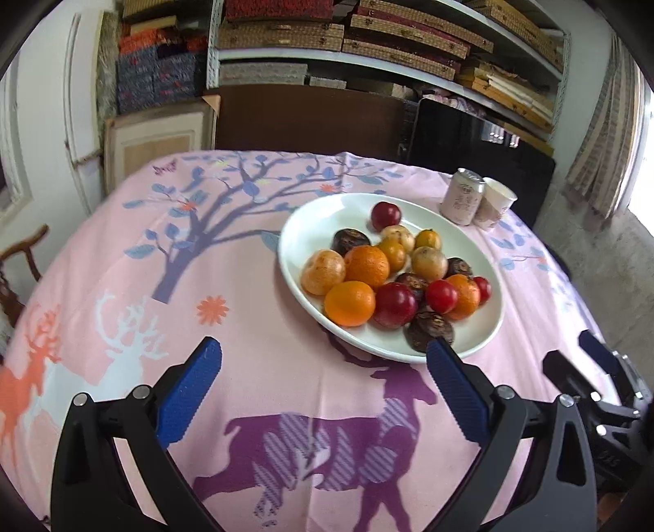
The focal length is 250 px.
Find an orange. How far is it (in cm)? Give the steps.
Location: (350, 300)
Opposite edges: (324, 303), (375, 303)
Apparent size = 375 - 324 = 51 px
True size: about 4.0 cm
Depth = focal length * true size / apparent size = 250 * 4.0 / 51 = 19.6 cm
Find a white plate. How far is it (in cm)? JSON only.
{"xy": [310, 229], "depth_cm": 28.9}
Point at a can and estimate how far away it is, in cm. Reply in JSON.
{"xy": [460, 206], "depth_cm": 37.6}
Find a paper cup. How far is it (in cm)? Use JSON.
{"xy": [498, 198], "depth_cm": 34.6}
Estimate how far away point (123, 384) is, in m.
0.141
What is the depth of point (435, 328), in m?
0.188
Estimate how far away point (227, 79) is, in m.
0.830
